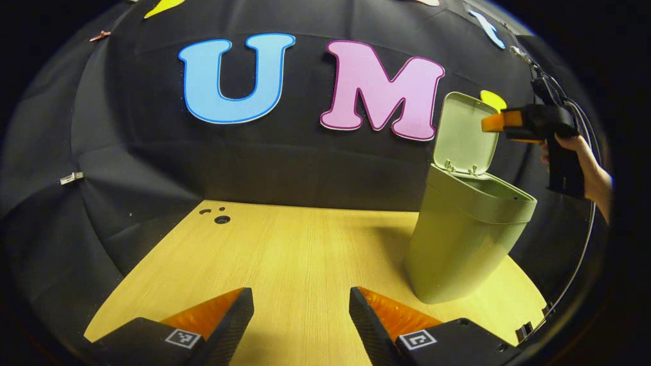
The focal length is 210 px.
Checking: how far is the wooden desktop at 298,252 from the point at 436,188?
approx. 36.8 cm
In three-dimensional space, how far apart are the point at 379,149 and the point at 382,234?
approx. 29.3 cm
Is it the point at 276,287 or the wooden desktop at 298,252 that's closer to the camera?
the point at 276,287
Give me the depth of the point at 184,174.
approx. 59.0 cm
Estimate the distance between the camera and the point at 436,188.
approx. 35.3 cm
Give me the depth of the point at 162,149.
approx. 52.6 cm
